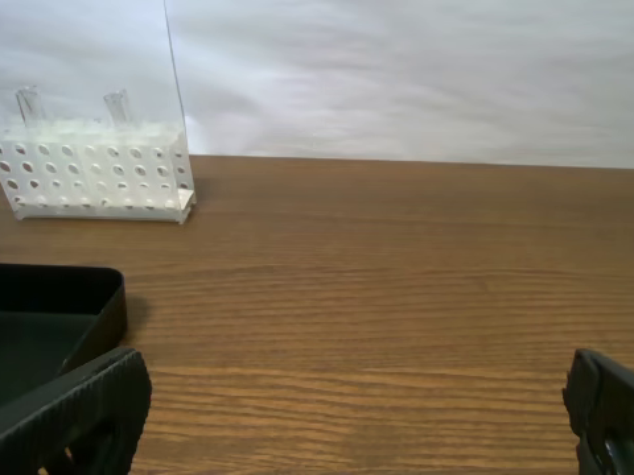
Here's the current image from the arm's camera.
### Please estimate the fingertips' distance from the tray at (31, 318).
Around 0.347 m.

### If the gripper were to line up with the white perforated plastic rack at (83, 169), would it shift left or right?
Left.

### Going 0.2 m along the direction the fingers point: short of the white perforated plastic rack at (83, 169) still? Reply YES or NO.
YES.

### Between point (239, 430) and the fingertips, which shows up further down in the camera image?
Point (239, 430).

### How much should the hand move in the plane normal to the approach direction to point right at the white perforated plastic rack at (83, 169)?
Left by 0.279 m, down by 0.067 m.

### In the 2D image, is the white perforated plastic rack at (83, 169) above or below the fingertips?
Above.

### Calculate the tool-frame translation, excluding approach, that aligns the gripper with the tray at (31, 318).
Left by 0.257 m, down by 0.137 m.

